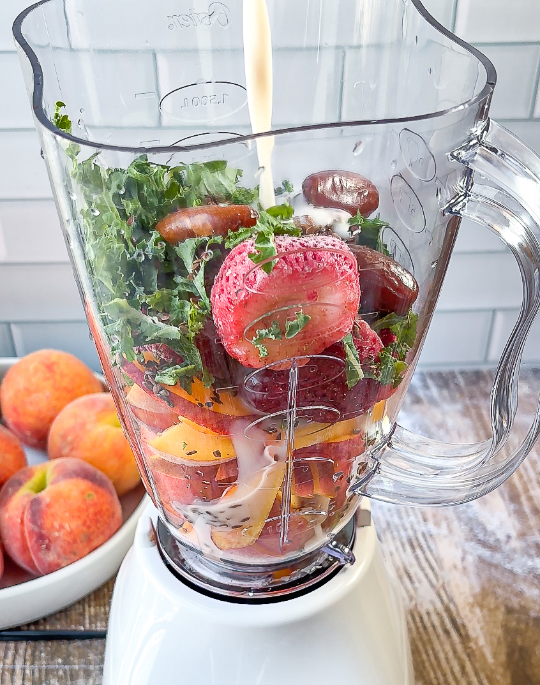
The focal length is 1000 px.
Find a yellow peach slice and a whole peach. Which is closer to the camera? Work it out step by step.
Yellow peach slice: pixel (328, 432), depth ≈ 30.6 cm
Whole peach: pixel (95, 439), depth ≈ 44.9 cm
Depths: 30.6 < 44.9
Closer: yellow peach slice
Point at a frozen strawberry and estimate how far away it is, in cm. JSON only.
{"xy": [285, 299], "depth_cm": 26.6}
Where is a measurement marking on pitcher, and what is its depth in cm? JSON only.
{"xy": [289, 456], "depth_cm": 30.4}
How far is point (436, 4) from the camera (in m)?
0.476
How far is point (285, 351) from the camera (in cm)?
27.5
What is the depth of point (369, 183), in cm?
30.6
